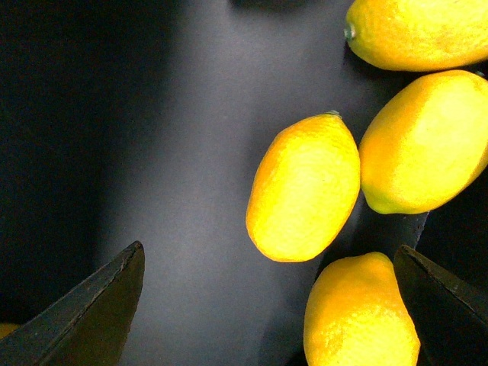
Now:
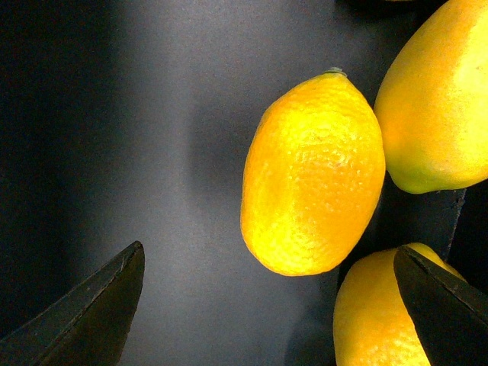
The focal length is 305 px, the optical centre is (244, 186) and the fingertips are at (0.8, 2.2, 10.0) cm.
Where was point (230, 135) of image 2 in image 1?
[248, 148]
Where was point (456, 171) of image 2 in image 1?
[408, 200]
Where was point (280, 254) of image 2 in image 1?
[272, 240]
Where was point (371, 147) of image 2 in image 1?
[350, 172]
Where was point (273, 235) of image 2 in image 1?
[270, 225]
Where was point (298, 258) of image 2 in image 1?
[285, 244]
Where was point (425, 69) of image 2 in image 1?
[395, 123]
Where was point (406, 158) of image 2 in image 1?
[375, 184]
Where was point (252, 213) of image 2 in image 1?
[256, 207]
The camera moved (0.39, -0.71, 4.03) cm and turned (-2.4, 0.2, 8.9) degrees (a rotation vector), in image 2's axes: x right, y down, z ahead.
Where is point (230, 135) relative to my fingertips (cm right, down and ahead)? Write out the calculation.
In image 1: (248, 148)
Lens distortion: small, but there's too little parallax to triangulate reliably
Estimated depth ≈ 15.4 cm
Right of the camera = (x − centre x) × depth / focal length = (230 − 244) × 15.4 / 305 = -0.7 cm
Down from the camera = (y − centre y) × depth / focal length = (135 − 186) × 15.4 / 305 = -2.6 cm
Offset = (right, down, depth) − fingertips = (-0.7, -2.6, 15.4) − (0.8, 2.2, 10.0) = (-1.5, -4.8, 5.4) cm
Between the fingers? no
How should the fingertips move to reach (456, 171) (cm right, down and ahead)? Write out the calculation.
In image 1: (408, 200)
Lens distortion: small
Without the rotation = (408, 200) rotated by (2.4, -0.2, -8.9) degrees = (406, 162)
Disparity in x = 406 − 456 = -50 px
Pixels from centre = 406 − 244 = 162 px
Depth = (focal length × move right − pixels from centre × move ahead) / disparity = (305 × 0.39 − 162 × 4.03) / (-50) = (118.95 − 652.86) / (-50) = -533.91 / (-50) = 10.7 cm
Right of the camera = (x − centre x) × depth / focal length = (456 − 244) × 10.7 / 305 = 7.4 cm
Down from the camera = (y − centre y) × depth / focal length = (171 − 186) × 10.7 / 305 = -0.5 cm
Offset = (right, down, depth) − fingertips = (7.4, -0.5, 10.7) − (0.8, 2.2, 10.0) = (6.6, -2.7, 0.7) cm
Between the fingers? no
